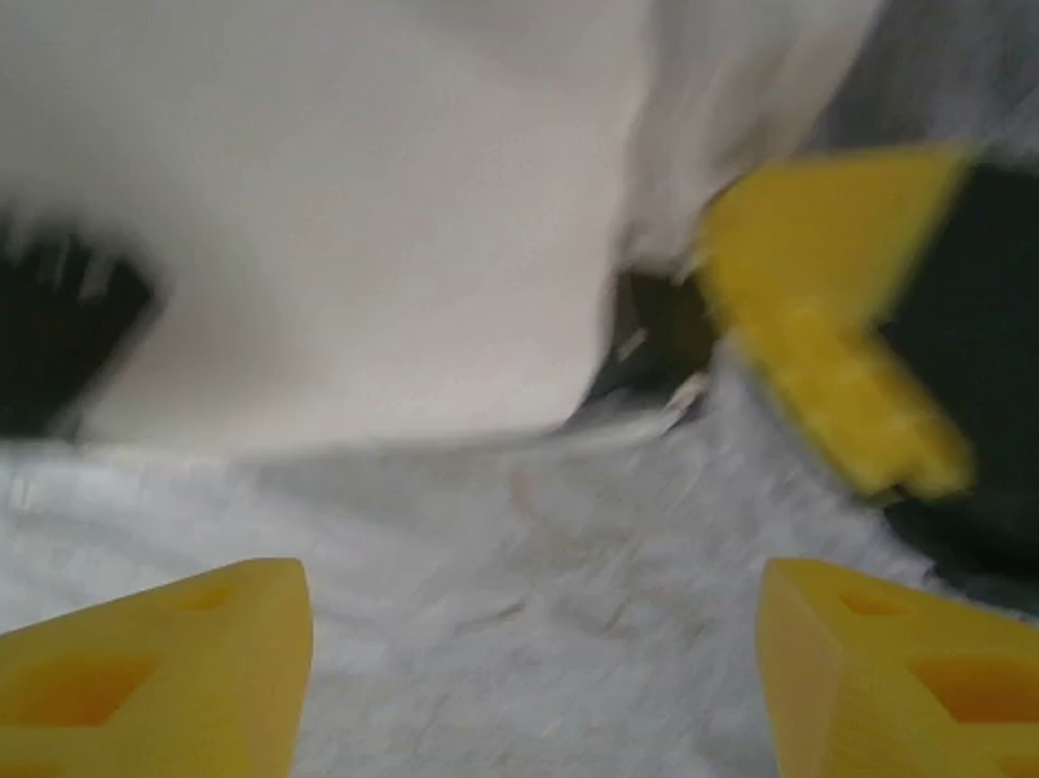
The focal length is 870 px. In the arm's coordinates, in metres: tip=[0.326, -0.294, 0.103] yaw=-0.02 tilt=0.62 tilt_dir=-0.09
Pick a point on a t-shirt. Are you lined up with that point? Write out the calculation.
T-shirt: at (307, 80)
Going straight down, the gripper lands at: (265, 308)
Gap right in the picture ~ 0.014 m
Gap up in the picture ~ 0.037 m
Picture right, in the arm's axes = (cos(yaw), sin(yaw)) = (cos(-0.02), sin(-0.02)) = (1.000, -0.020)
Picture up, in the arm's axes = (-sin(yaw), cos(yaw)) = (0.020, 1.000)
Move = gap right * picture right + gap up * picture up = 0.014 * (1.000, -0.020) + 0.037 * (0.020, 1.000) = (0.015, 0.037) m
New position = tip + move = (0.326, -0.294) + (0.015, 0.037) = (0.341, -0.257) m
Distance to move = sqrt(0.015**2 + 0.037**2) = 0.040 m
Lined up (within 0.02 m)? 0.040 >= 0.02, so no
